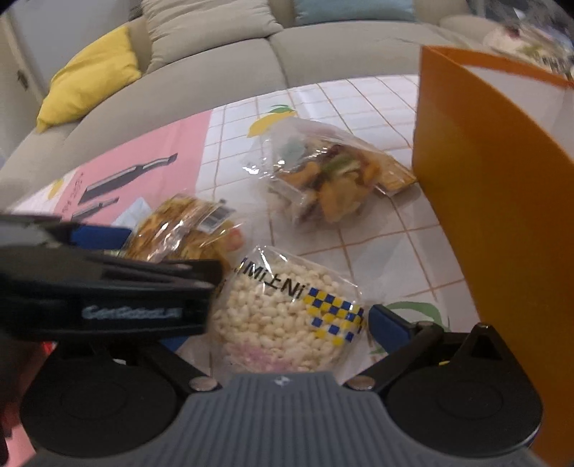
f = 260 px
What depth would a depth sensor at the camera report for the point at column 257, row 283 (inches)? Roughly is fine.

5 inches.

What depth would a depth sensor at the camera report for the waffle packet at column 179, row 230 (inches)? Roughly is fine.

7 inches.

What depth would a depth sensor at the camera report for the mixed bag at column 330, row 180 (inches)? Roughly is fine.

6 inches.

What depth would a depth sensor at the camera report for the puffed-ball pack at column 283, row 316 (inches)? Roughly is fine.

5 inches.

